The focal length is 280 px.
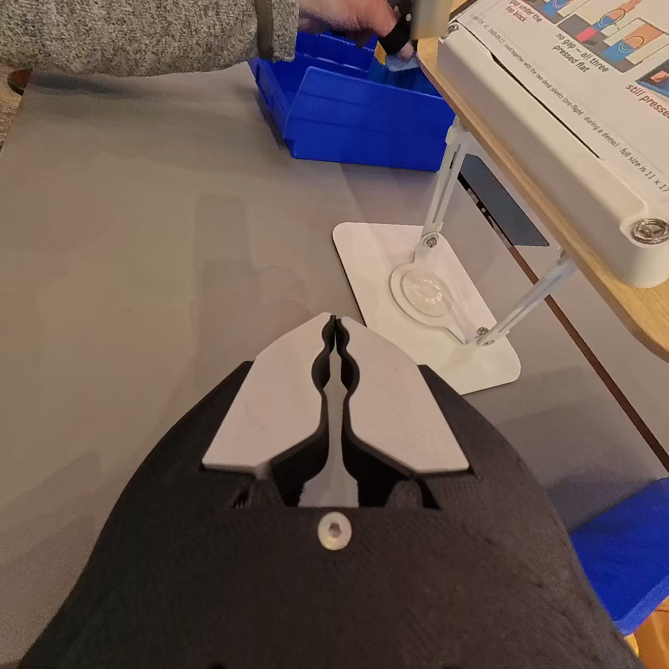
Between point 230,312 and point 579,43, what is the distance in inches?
11.32

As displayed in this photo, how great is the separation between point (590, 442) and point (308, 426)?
1.138 feet

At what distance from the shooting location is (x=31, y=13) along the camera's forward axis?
0.243 metres

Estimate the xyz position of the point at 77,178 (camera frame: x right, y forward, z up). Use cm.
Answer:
(-23.7, 25.9, 14.4)

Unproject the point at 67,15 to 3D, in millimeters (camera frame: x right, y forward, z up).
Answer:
(-240, 252, 286)

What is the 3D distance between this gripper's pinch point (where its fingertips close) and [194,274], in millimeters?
165

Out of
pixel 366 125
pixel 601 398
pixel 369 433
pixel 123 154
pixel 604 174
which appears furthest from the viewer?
pixel 366 125

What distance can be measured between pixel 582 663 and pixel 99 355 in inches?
9.83

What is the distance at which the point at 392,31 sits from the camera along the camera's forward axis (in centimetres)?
32.6

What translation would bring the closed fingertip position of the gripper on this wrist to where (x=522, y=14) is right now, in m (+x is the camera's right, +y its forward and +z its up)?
(0.127, 0.045, 0.209)

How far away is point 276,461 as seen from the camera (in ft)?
0.215

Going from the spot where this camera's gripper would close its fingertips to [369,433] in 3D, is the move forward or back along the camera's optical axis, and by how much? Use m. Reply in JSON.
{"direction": "back", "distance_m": 0.073}

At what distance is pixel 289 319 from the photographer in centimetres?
25.2

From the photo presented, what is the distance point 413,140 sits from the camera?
409 millimetres

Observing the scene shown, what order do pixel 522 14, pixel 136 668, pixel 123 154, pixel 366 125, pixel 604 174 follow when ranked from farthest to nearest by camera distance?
pixel 366 125
pixel 123 154
pixel 522 14
pixel 604 174
pixel 136 668

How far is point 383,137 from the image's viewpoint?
38.8cm

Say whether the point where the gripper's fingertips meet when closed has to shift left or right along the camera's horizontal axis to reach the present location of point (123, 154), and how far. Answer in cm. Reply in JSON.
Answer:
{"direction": "left", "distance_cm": 22.0}

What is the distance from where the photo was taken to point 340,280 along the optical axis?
294 mm

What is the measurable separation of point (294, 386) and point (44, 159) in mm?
356

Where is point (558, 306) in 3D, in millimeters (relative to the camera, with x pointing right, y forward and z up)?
(311, 390, 39)

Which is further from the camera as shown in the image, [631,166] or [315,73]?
[315,73]

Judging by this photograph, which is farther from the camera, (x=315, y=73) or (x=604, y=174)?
(x=315, y=73)

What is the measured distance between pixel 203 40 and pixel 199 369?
348 millimetres

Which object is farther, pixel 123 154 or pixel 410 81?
pixel 410 81

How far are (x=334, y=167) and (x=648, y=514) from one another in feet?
1.553

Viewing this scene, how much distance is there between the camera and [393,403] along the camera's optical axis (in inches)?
3.20

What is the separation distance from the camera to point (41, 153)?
26.1 centimetres
